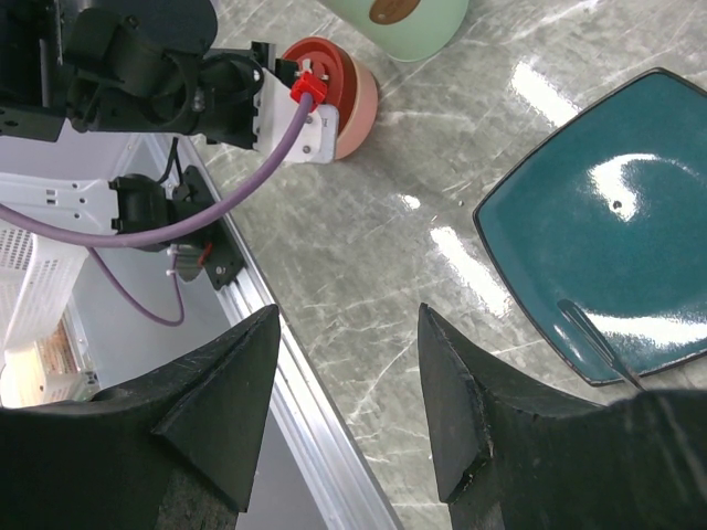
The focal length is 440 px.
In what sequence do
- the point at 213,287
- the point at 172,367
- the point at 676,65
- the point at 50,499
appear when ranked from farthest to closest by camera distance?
the point at 213,287 > the point at 676,65 > the point at 172,367 > the point at 50,499

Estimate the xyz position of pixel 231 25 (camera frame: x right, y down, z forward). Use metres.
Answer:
(-0.189, -0.345, 0.628)

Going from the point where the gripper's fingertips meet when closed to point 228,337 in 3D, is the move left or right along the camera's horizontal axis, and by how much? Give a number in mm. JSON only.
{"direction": "left", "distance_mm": 29}

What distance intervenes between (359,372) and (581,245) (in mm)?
259

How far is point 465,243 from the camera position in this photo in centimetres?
40.4

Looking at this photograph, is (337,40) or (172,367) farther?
(337,40)

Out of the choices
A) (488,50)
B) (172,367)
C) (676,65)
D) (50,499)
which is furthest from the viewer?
(488,50)

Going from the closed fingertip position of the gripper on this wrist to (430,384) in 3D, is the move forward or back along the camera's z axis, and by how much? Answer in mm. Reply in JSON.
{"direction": "back", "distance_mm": 30}

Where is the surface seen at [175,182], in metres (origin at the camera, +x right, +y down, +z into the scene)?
(-0.303, -0.130, 0.704)

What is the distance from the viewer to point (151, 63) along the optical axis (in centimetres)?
23.9

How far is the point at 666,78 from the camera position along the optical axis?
29.5cm

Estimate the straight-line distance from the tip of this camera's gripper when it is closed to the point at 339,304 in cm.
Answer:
34.4

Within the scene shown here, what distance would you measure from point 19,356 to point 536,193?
1.348m

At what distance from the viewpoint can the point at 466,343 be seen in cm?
10.8

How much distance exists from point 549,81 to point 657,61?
2.99 inches

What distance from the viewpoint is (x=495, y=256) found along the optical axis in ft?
1.195

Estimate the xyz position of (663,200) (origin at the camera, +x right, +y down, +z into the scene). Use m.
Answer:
(0.210, -0.043, 0.298)

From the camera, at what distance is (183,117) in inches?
11.68

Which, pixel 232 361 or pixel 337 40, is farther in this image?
pixel 337 40

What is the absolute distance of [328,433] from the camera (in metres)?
0.496

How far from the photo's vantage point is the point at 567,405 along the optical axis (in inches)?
2.62

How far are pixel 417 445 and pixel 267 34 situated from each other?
54.1 cm

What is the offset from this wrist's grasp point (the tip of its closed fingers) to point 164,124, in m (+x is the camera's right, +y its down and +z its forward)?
(-0.130, -0.113, 0.146)

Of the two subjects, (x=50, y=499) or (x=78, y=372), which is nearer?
(x=50, y=499)

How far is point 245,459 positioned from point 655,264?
306 mm

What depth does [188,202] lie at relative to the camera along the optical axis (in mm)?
612

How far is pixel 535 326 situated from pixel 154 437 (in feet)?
1.080
